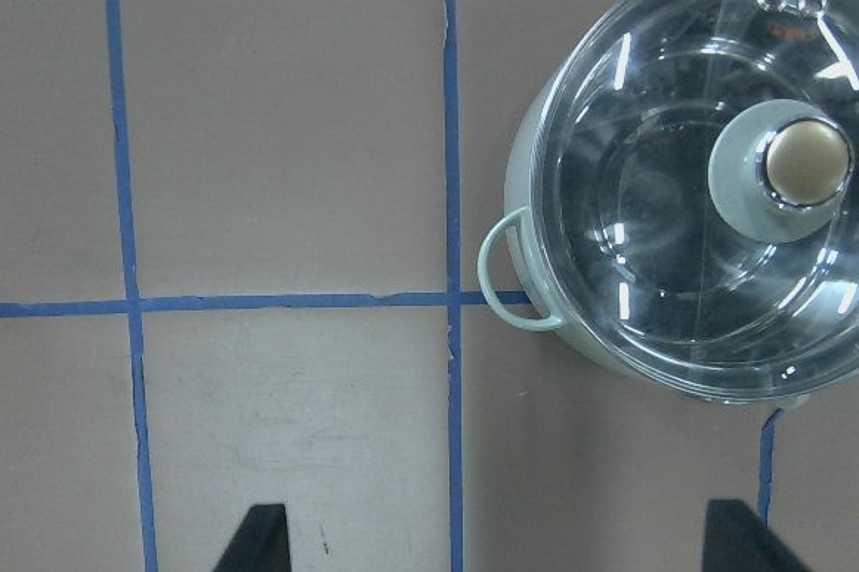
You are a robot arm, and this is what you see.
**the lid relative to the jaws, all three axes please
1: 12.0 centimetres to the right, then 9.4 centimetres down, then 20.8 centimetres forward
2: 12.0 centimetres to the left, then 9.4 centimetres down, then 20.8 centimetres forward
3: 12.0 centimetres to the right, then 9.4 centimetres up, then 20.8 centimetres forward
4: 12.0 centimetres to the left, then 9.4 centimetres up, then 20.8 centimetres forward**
3

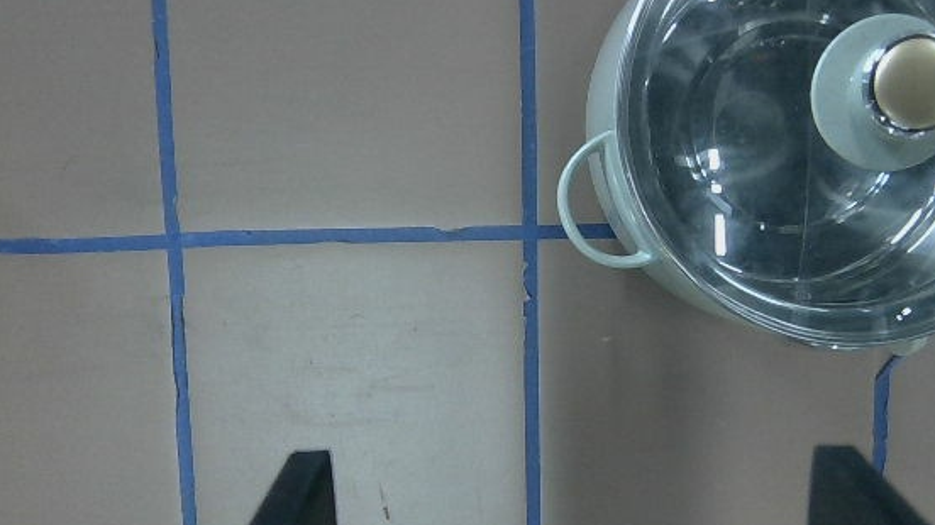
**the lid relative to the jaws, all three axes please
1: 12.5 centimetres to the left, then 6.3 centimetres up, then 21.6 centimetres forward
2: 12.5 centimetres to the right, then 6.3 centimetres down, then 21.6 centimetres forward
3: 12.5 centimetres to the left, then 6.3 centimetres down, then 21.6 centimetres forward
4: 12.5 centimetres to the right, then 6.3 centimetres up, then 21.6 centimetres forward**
4

